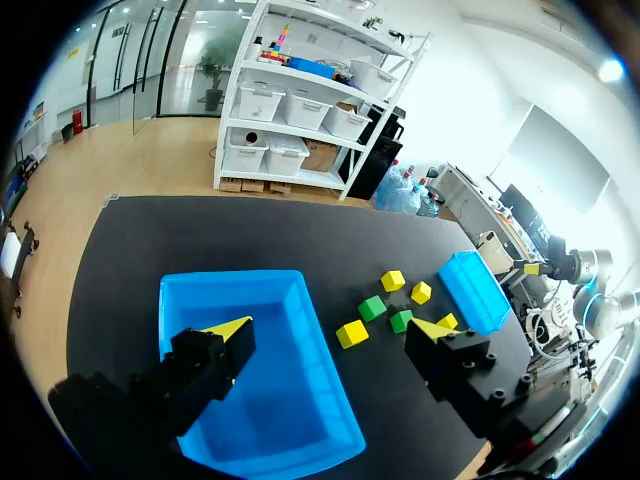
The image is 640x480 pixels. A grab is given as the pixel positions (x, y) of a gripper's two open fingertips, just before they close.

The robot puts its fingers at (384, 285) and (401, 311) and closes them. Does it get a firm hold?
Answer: No

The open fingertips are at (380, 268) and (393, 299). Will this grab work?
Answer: Yes

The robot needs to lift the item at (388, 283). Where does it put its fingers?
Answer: [[378, 269], [400, 298]]

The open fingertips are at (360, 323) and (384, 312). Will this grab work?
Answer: Yes

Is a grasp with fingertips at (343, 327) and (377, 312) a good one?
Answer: No

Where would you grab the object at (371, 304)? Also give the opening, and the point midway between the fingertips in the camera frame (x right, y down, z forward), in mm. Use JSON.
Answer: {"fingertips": [[354, 293], [384, 329]], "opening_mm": 79, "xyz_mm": [65, 110, 330]}

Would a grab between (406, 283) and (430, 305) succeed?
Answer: Yes

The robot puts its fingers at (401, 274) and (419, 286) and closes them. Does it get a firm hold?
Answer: No

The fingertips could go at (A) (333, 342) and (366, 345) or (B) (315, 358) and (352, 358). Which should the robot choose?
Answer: A

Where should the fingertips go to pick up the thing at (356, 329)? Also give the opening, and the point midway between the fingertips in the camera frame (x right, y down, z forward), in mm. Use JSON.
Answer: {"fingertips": [[330, 322], [368, 348]], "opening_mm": 72, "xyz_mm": [29, 135, 288]}

